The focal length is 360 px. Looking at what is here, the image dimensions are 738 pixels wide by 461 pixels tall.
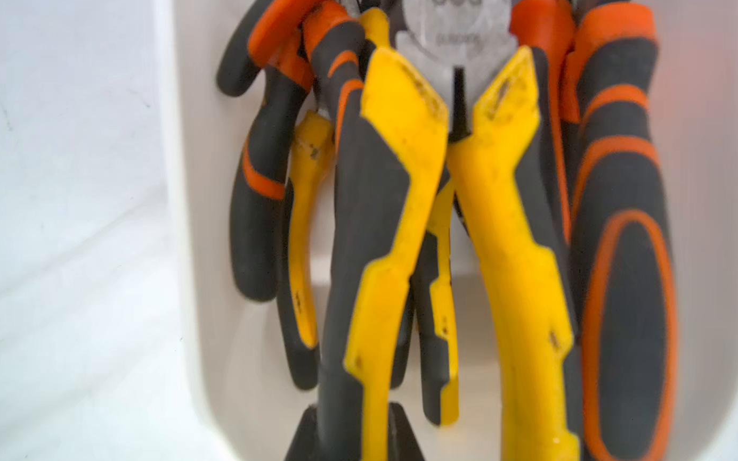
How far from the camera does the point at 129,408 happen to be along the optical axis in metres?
0.171

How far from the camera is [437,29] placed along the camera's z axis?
65 millimetres

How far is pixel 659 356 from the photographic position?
85 mm

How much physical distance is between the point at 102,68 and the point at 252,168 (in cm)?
10.3

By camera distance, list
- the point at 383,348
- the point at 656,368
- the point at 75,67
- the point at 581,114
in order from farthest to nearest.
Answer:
the point at 75,67
the point at 581,114
the point at 656,368
the point at 383,348

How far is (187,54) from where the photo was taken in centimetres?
10.0

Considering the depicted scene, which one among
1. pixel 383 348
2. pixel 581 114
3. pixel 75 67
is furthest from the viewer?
pixel 75 67

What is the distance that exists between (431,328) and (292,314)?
54 mm

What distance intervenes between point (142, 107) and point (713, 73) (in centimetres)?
21.2

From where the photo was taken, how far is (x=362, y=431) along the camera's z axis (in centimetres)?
6.5

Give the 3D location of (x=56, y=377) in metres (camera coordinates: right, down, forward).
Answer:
(-0.153, 0.067, 0.169)

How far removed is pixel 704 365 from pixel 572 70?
94mm

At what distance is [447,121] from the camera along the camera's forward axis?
64 millimetres

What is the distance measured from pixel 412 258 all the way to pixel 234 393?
8.5 cm

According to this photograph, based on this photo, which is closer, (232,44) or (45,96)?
(232,44)

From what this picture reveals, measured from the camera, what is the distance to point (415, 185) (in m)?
0.062

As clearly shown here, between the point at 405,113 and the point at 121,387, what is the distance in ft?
0.625

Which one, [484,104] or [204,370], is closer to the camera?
[484,104]

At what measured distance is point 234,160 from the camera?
0.127m

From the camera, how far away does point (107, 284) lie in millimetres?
166

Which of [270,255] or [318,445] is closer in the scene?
[318,445]

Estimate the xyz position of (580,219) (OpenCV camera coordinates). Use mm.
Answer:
(55, -3, 98)

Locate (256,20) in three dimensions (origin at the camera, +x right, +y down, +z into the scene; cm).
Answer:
(-3.8, -6.6, 11.5)
